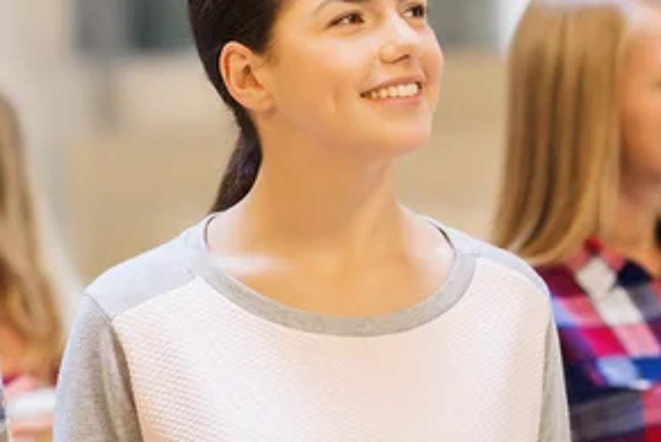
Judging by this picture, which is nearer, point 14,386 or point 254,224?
point 254,224

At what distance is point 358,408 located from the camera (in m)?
4.11

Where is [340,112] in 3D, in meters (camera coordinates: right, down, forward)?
(0.01, -0.13, 4.21)

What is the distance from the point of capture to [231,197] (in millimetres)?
4809

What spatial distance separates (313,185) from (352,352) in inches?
11.0

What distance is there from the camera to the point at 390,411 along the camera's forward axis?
162 inches

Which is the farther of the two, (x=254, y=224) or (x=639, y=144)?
(x=639, y=144)

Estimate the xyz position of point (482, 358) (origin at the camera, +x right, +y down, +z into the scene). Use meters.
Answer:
(0.18, 0.17, 4.26)

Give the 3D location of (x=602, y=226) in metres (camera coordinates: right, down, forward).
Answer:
(0.45, 0.01, 5.74)

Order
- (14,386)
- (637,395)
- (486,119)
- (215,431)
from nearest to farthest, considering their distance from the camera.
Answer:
(215,431) < (637,395) < (14,386) < (486,119)

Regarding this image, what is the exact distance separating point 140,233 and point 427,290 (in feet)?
41.4

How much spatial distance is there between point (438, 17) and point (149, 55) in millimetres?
1871

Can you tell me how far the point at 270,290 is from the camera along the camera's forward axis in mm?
4296

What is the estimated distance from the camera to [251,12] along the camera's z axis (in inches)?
175

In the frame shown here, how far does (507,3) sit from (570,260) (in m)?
15.7

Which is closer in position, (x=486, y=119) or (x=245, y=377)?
(x=245, y=377)

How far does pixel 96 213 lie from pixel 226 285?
44.1 ft

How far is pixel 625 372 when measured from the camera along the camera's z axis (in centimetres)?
538

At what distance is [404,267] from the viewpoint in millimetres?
4381

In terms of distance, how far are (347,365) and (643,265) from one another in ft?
5.67

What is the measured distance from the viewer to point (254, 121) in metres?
4.61

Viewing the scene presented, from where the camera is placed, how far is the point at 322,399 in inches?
162

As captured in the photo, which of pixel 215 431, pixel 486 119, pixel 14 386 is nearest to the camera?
pixel 215 431
